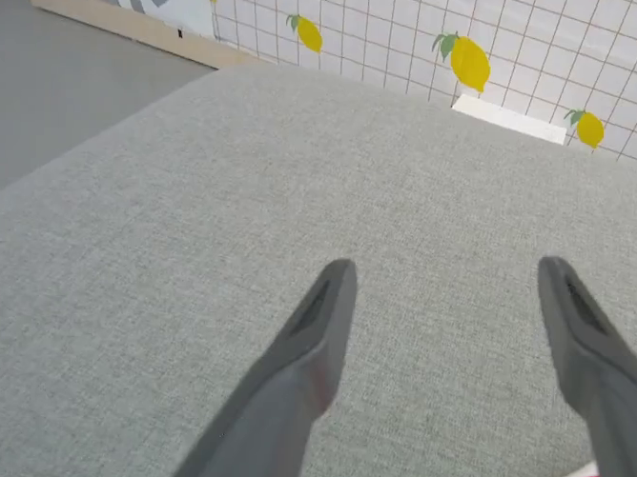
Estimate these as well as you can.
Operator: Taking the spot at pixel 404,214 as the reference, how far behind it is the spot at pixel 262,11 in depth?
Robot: 69.2 centimetres
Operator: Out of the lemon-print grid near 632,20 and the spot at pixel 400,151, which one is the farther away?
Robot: the lemon-print grid near 632,20
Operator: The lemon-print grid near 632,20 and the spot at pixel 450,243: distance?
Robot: 65.9 centimetres
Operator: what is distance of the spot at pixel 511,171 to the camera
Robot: 32.5 centimetres
